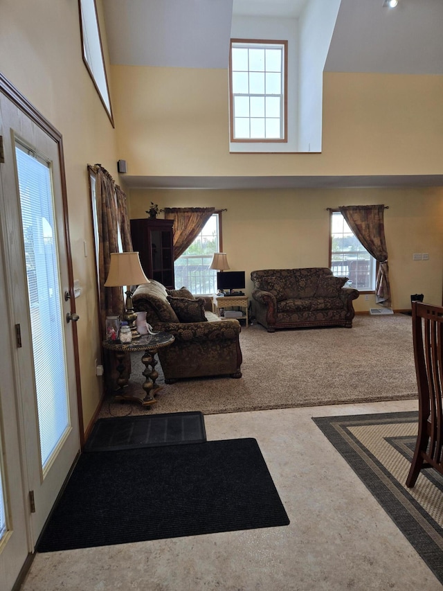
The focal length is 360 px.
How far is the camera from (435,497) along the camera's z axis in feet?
6.33

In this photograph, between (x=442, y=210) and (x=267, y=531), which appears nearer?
(x=267, y=531)

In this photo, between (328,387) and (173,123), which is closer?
(328,387)

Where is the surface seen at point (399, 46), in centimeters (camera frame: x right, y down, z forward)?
(245, -342, 497)

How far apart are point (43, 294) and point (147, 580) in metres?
1.39

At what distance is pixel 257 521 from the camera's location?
1784 mm

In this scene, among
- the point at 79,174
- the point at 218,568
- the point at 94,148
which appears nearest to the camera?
the point at 218,568

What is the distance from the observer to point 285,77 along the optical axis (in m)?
6.27

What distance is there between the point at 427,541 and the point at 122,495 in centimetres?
153

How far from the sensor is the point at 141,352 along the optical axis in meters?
4.95

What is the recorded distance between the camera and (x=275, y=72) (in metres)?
6.34

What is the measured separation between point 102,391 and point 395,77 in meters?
5.73

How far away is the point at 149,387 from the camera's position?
314 cm

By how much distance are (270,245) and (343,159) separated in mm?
2019

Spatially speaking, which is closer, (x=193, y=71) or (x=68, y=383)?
(x=68, y=383)

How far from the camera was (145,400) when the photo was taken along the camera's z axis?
314 cm

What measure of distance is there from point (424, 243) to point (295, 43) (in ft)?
14.3

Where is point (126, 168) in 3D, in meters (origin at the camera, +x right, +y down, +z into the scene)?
(-1.30, -1.72, 4.91)

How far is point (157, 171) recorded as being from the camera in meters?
5.04

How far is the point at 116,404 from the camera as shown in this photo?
3203 mm

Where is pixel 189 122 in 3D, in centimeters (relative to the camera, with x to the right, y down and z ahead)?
(-45, -240, 501)

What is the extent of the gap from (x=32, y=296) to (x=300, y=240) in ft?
18.8

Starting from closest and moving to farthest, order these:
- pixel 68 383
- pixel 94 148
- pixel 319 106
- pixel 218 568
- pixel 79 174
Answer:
pixel 218 568 → pixel 68 383 → pixel 79 174 → pixel 94 148 → pixel 319 106
